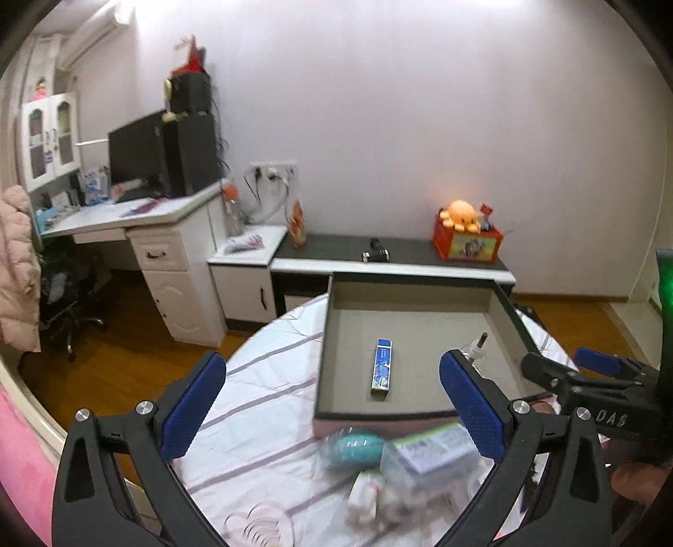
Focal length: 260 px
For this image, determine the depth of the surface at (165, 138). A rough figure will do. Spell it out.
Eighty-three centimetres
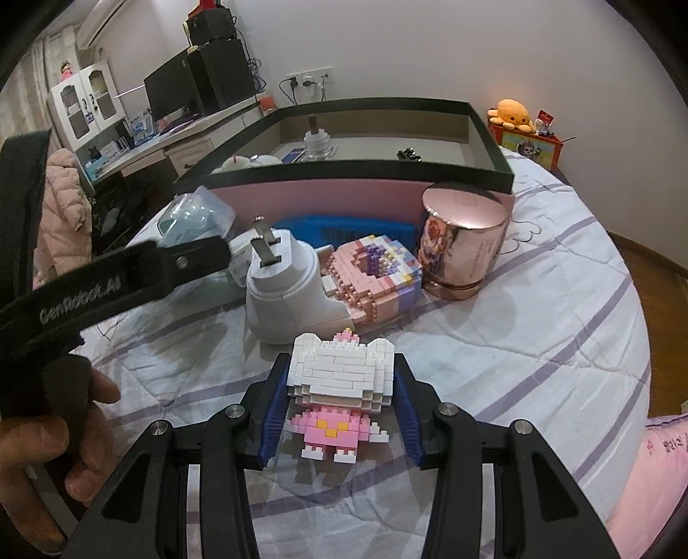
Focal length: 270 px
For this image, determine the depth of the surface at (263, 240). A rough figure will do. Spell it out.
Eleven centimetres
